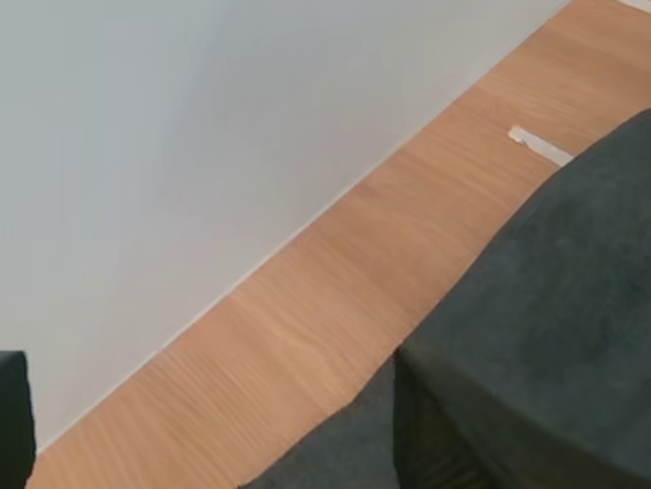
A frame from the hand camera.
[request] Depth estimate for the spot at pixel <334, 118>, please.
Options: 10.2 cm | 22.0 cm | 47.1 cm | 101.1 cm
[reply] 47.1 cm
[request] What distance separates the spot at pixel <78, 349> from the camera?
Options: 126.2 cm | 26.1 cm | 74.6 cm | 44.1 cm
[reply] 44.1 cm
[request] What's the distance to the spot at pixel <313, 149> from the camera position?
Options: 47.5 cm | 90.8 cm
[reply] 47.5 cm
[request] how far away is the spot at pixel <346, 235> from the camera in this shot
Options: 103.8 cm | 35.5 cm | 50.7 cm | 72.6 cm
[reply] 50.7 cm
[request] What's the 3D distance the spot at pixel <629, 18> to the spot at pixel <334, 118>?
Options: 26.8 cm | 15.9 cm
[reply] 26.8 cm
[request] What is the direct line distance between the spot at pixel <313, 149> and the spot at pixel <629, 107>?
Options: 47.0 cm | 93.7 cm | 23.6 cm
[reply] 23.6 cm
